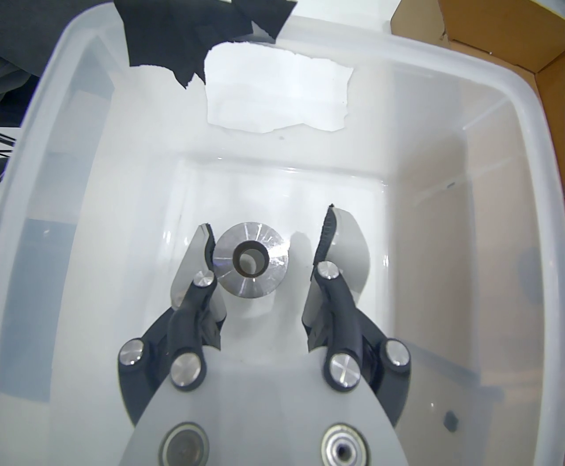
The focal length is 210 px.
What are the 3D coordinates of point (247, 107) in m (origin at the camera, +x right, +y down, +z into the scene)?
(-0.016, -0.064, 0.115)

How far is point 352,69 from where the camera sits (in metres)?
0.087

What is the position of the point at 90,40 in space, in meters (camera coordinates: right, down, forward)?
(-0.071, -0.070, 0.072)

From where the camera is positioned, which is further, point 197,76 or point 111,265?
point 111,265

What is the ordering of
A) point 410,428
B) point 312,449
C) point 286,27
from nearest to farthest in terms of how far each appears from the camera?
point 312,449 < point 286,27 < point 410,428

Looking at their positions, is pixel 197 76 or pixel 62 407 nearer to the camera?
pixel 197 76

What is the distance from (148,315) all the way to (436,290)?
0.604ft

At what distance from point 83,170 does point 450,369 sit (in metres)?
0.197

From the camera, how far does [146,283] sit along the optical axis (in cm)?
14.4

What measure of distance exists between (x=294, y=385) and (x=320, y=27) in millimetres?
120

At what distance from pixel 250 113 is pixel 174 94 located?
41mm

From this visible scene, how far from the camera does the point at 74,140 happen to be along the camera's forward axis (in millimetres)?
75

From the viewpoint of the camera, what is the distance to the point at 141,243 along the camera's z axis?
0.478 ft

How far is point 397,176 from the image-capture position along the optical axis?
164 mm

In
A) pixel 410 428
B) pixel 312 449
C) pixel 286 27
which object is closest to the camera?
pixel 312 449

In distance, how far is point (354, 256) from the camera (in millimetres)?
97

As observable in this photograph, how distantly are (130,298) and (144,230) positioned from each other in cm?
4.7

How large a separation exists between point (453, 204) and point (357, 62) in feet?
0.302

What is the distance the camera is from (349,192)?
17.1cm

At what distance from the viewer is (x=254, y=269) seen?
11.1 cm

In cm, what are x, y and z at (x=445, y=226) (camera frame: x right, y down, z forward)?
(9.8, 0.1, 11.8)

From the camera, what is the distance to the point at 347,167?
0.165m
